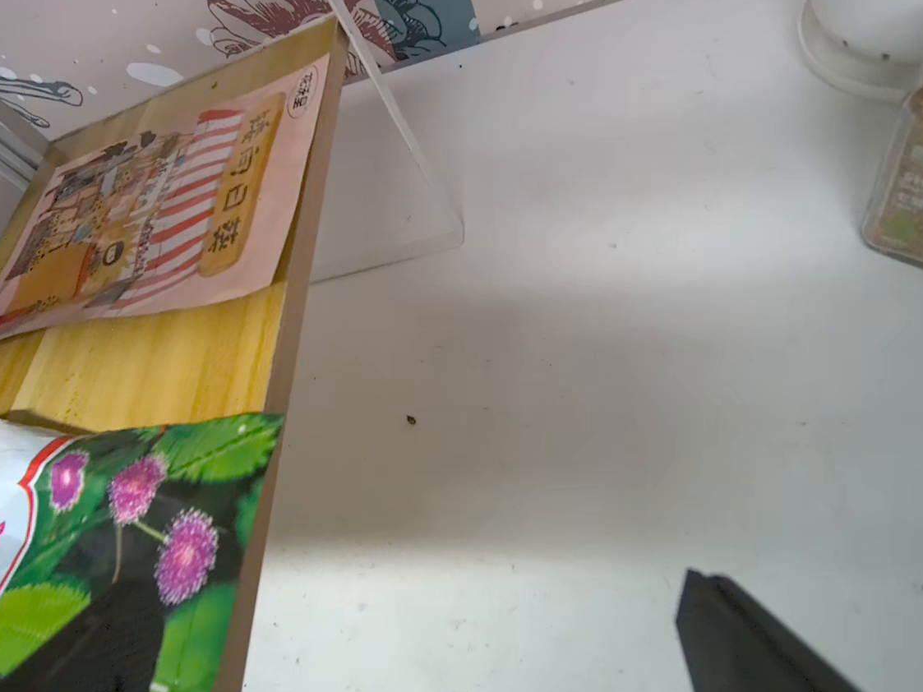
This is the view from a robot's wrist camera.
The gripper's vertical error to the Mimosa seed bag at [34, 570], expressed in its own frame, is 5 cm down.
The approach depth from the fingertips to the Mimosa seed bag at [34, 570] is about 4 cm.
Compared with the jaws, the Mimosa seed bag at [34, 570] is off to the left.
